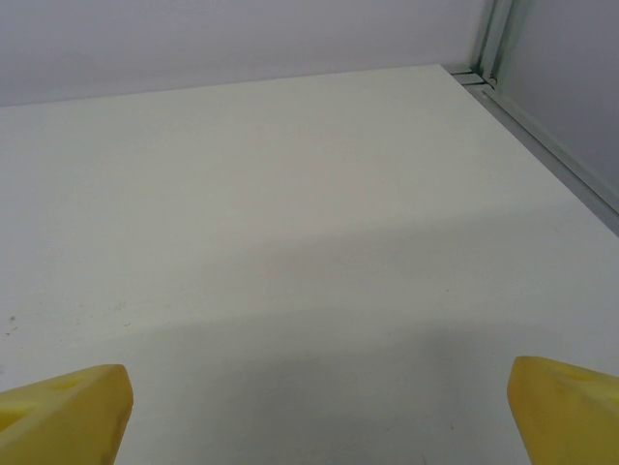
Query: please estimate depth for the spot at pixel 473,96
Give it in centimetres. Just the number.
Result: 36.2
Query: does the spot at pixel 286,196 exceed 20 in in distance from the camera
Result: no
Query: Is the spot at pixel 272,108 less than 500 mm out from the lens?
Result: yes
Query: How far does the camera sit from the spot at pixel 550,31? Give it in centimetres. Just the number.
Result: 35.1
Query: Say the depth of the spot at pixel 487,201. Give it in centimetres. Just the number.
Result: 24.1
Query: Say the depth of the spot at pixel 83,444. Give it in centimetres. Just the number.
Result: 7.8
